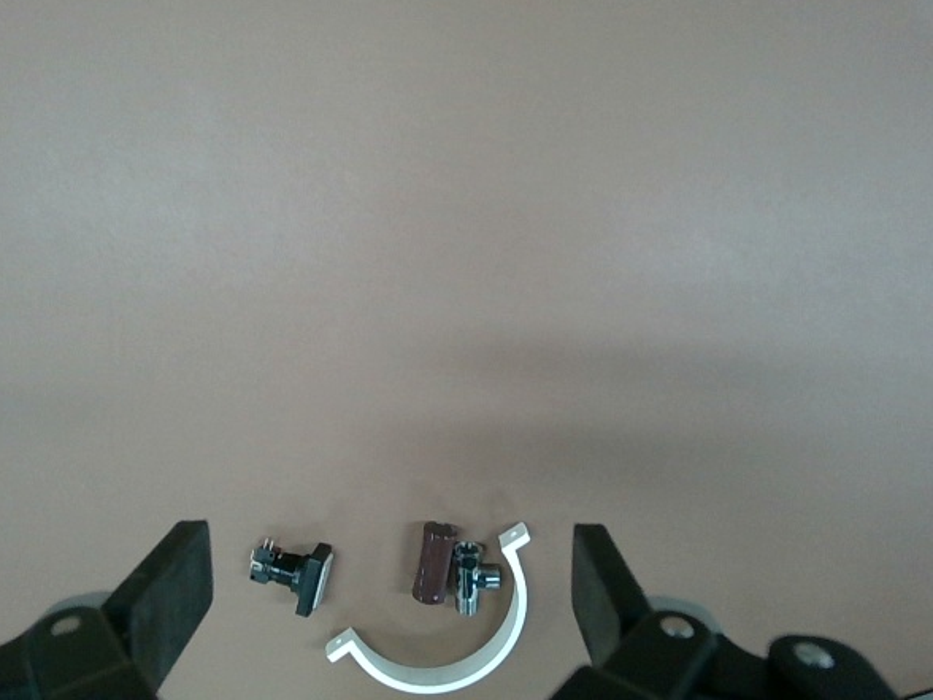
need the TCP aimed at the small black switch at pixel (294,572), camera frame up or down?
down

teleop check: sideways distance from claw to the small black switch at pixel (294,572)?
left 10.1 cm

How far ahead along the tool axis is the small black switch at pixel (294,572) from the TCP?
roughly 32.2 cm

